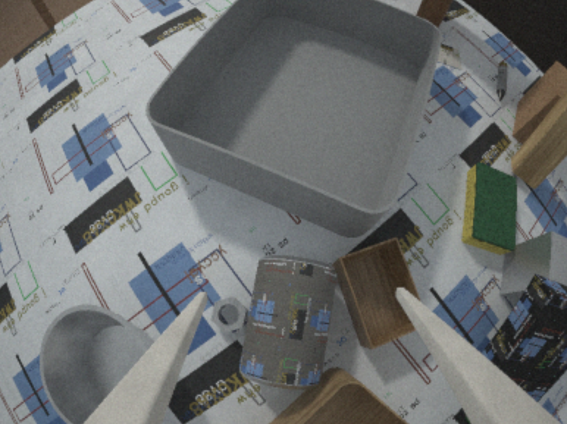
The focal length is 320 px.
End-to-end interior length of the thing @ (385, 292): 0.088m
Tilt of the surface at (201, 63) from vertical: 0 degrees
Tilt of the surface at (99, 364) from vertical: 90 degrees
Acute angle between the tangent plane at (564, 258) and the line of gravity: 90 degrees
